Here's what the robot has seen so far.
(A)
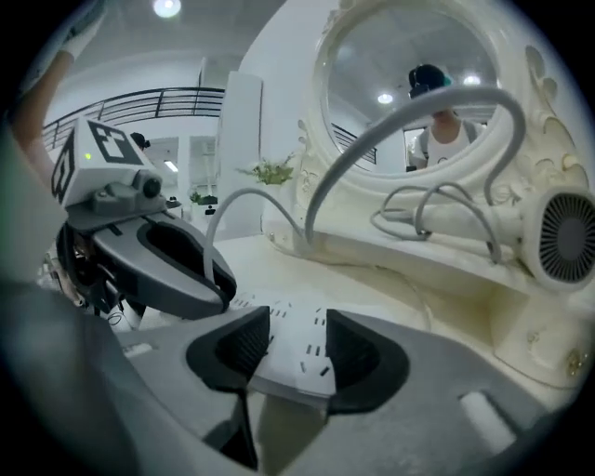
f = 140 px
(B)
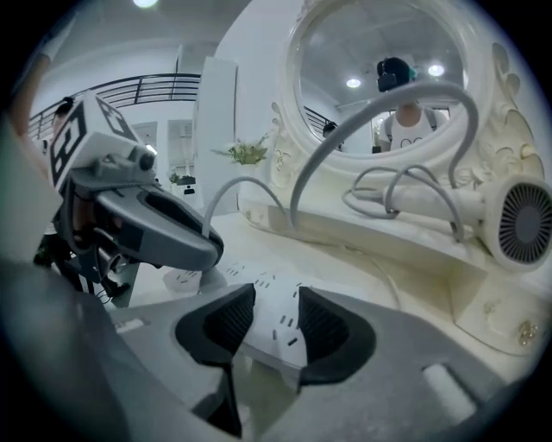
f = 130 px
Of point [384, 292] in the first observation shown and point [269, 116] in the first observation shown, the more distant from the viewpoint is point [269, 116] in the first observation shown.
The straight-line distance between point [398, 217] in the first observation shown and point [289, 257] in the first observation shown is 25.2 centimeters.
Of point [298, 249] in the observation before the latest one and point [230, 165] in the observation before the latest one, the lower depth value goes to point [298, 249] in the observation before the latest one.
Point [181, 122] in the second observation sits 205.3 centimeters from the camera.
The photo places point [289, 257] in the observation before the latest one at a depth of 34.5 centimeters.
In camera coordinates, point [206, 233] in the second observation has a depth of 10.6 centimeters.
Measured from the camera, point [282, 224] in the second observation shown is 33.1 centimeters away.
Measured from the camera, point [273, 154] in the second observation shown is 43.6 centimeters away.
